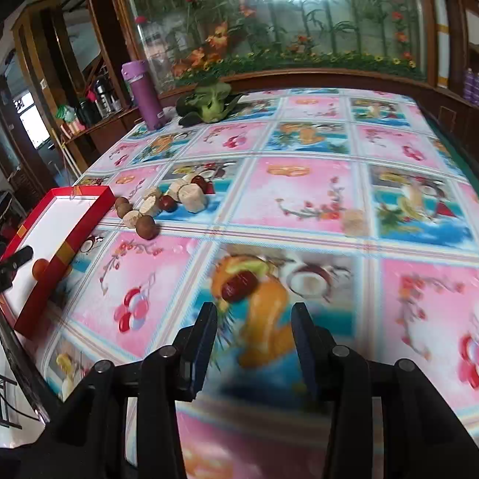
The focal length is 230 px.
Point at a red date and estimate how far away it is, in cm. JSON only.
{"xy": [243, 283], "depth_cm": 17.8}
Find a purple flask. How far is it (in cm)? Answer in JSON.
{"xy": [134, 72], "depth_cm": 38.4}
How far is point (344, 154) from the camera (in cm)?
27.4
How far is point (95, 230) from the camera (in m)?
0.269
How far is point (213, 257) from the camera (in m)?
0.201
